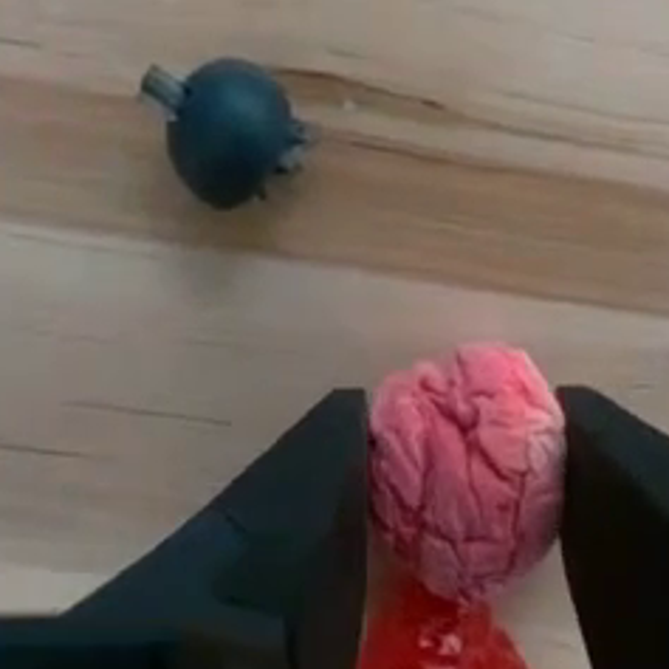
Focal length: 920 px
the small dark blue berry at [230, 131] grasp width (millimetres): 14
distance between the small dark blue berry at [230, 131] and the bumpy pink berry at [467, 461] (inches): 1.7
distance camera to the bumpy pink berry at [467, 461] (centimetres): 9.7
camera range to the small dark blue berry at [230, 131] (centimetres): 9.9
